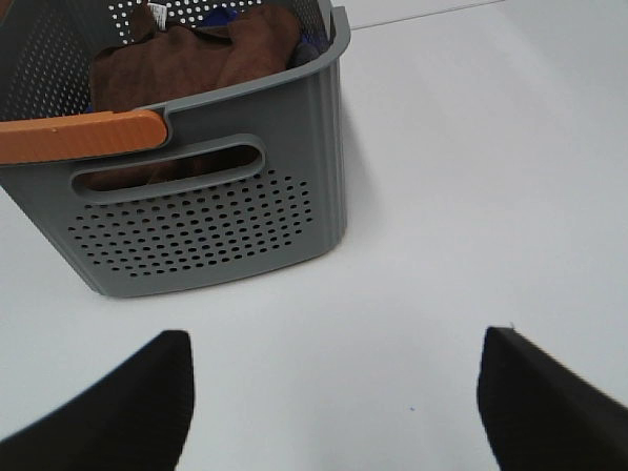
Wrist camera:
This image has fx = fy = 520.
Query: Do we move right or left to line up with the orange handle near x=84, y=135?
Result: left
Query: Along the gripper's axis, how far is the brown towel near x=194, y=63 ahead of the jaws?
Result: about 38.2cm
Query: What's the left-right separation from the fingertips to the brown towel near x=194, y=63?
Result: left by 11.9cm
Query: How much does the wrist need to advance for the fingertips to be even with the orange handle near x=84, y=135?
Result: about 19.1cm
